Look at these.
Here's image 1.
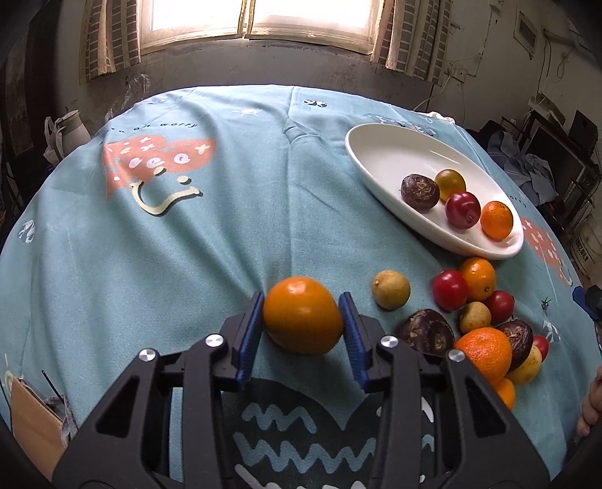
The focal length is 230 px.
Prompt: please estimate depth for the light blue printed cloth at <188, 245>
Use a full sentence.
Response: In camera coordinates, the light blue printed cloth at <188, 245> has a depth of 0.152 m.

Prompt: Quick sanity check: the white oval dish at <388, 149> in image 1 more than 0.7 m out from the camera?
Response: No

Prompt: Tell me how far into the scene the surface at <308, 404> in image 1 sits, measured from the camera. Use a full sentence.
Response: Judging by eye, the surface at <308, 404> in image 1 is 0.099 m from the camera.

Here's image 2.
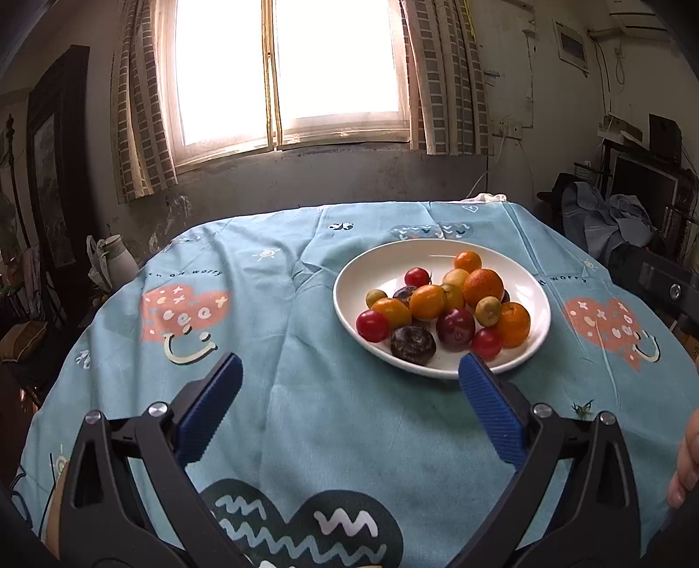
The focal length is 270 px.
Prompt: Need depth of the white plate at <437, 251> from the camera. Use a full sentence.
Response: From where the picture was taken, the white plate at <437, 251> is about 0.388 m away.

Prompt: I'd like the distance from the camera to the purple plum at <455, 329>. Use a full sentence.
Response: The camera sees the purple plum at <455, 329> at a depth of 0.232 m.

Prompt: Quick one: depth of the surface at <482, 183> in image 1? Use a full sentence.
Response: Looking through the camera, the surface at <482, 183> in image 1 is about 0.270 m away.

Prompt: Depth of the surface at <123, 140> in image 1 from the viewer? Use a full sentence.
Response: From where the picture was taken, the surface at <123, 140> in image 1 is about 0.222 m away.

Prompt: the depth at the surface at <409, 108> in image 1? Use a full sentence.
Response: In camera coordinates, the surface at <409, 108> in image 1 has a depth of 0.942 m.

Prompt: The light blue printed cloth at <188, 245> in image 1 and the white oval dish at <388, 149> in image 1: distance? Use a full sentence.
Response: Measured in 3D, the distance from the light blue printed cloth at <188, 245> in image 1 to the white oval dish at <388, 149> in image 1 is 0.277 m.

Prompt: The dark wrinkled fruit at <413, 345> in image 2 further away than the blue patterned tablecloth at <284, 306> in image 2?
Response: No

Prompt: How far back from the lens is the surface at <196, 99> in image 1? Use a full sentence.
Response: In camera coordinates, the surface at <196, 99> in image 1 has a depth of 0.376 m.

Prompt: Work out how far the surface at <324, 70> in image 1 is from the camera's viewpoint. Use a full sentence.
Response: The depth at the surface at <324, 70> in image 1 is 0.814 m.

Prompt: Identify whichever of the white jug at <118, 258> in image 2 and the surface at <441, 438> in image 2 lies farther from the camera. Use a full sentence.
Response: Out of the white jug at <118, 258> in image 2 and the surface at <441, 438> in image 2, the one further from the camera is the white jug at <118, 258> in image 2.

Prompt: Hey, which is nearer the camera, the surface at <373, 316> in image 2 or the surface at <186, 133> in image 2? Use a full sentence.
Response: Measured from the camera, the closer of the surface at <373, 316> in image 2 and the surface at <186, 133> in image 2 is the surface at <373, 316> in image 2.

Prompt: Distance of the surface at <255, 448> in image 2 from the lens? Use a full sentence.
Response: The distance between the lens and the surface at <255, 448> in image 2 is 0.173 m.

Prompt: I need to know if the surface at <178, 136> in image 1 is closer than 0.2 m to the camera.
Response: No

